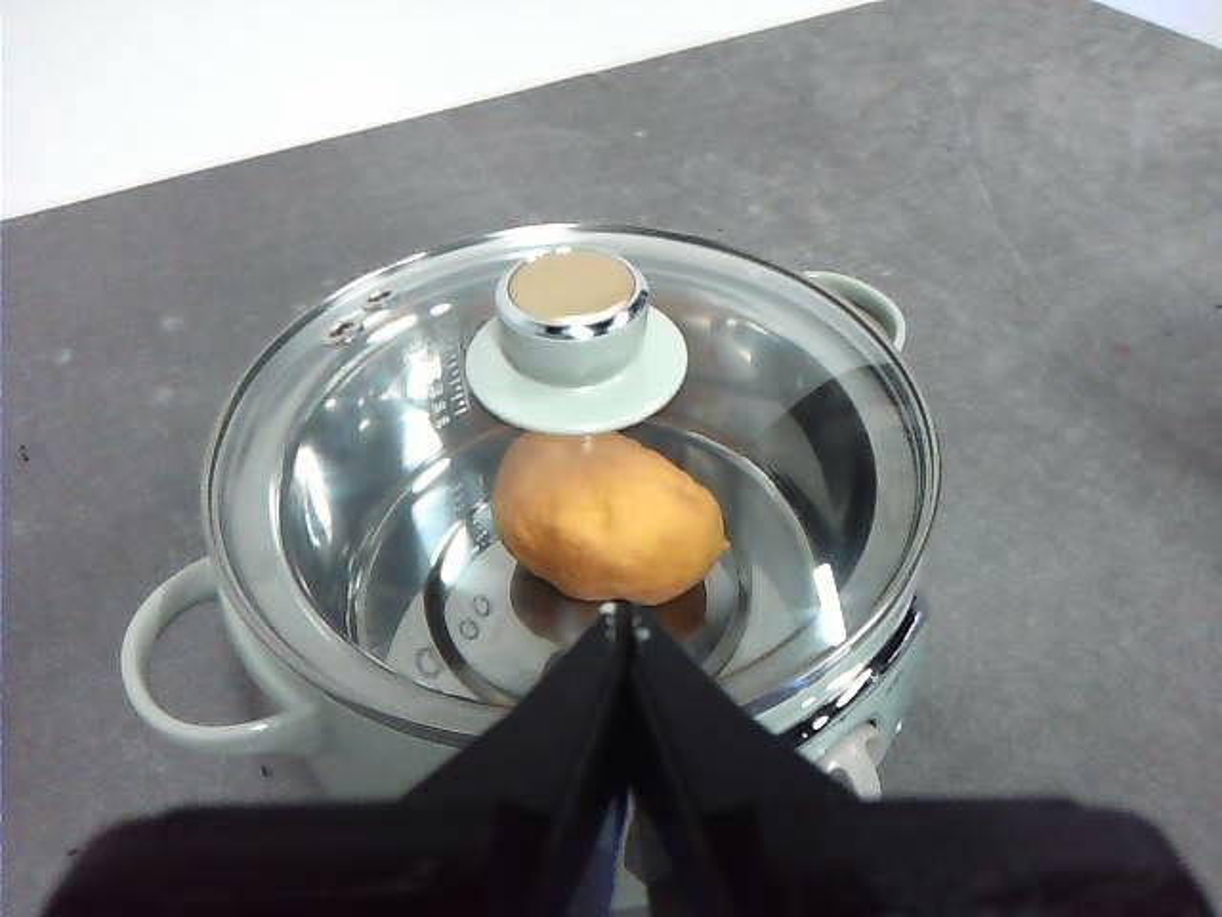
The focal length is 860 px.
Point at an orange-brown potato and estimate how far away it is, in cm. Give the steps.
Location: (600, 516)
Opposite edges: (495, 507), (722, 526)
Span in pixels = sqrt((722 - 495)^2 + (526 - 507)^2) = 228 px
Real span ≈ 8.8 cm
Distance = focal length * real span / span in pixels = 860 * 8.8 / 228 = 33.2 cm
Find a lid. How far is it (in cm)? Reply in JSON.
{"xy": [367, 511], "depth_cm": 33.9}
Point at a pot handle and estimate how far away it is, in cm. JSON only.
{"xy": [871, 300], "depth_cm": 37.1}
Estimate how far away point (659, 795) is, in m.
0.094
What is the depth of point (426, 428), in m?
0.364
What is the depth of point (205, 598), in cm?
28.4
